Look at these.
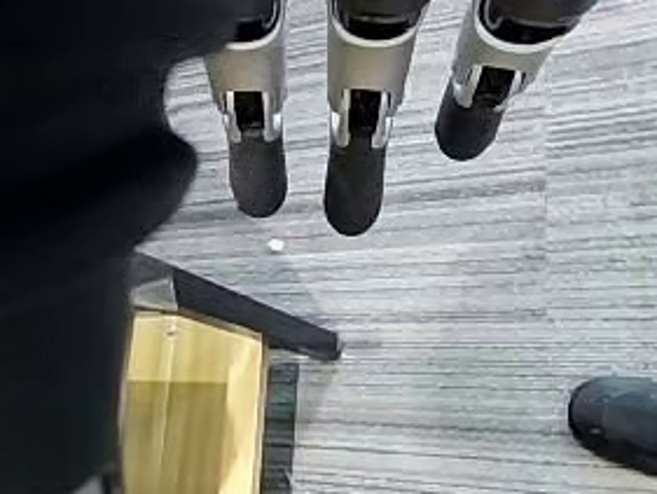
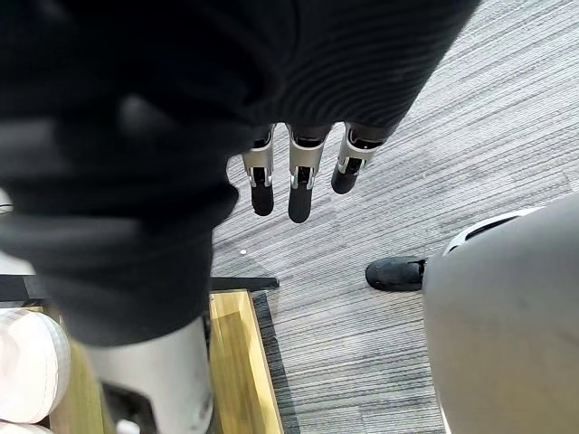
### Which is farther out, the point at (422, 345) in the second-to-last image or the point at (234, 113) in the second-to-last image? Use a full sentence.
Depth comparison of the point at (422, 345) in the second-to-last image and the point at (234, 113) in the second-to-last image: the farther is the point at (422, 345) in the second-to-last image.

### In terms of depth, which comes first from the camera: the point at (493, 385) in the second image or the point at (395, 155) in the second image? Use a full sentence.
From the camera's viewpoint, the closer of the point at (493, 385) in the second image and the point at (395, 155) in the second image is the point at (493, 385) in the second image.

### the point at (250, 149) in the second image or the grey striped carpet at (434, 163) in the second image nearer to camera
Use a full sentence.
Of the point at (250, 149) in the second image and the grey striped carpet at (434, 163) in the second image, the lower depth value goes to the point at (250, 149) in the second image.

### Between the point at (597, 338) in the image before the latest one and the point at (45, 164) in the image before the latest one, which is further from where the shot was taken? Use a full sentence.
Given the point at (45, 164) in the image before the latest one and the point at (597, 338) in the image before the latest one, the farther one from the lens is the point at (597, 338) in the image before the latest one.

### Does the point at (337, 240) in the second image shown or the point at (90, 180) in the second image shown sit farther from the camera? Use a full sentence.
Measured from the camera, the farther of the point at (337, 240) in the second image shown and the point at (90, 180) in the second image shown is the point at (337, 240) in the second image shown.

